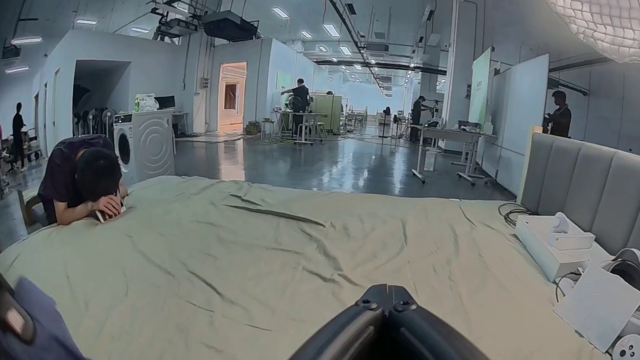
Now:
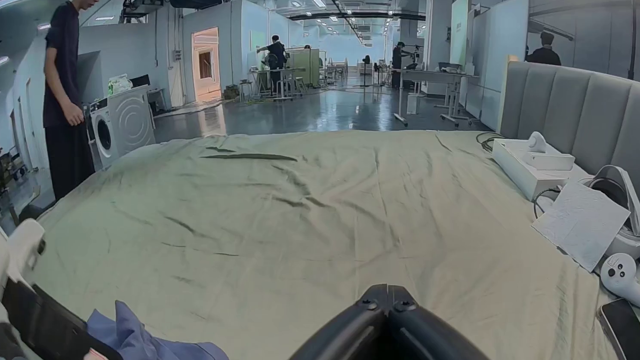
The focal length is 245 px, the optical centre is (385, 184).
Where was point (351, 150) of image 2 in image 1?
[378, 220]
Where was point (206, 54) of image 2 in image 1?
[232, 86]
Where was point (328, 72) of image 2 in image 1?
[348, 119]
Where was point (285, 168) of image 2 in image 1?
[314, 235]
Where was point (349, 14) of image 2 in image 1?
[373, 64]
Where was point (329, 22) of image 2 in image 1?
[352, 70]
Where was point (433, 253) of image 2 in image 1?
hidden
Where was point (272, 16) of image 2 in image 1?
[299, 59]
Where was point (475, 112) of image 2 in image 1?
[491, 171]
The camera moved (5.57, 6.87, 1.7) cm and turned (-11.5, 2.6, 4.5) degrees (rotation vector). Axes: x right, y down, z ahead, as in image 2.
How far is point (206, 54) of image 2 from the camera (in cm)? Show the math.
In image 1: (232, 86)
Lens distortion: too large to triangulate
Depth by eye ≈ 539.5 cm
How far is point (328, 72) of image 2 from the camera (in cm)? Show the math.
In image 1: (348, 119)
Lens distortion: too large to triangulate
Depth by eye ≈ 616.4 cm
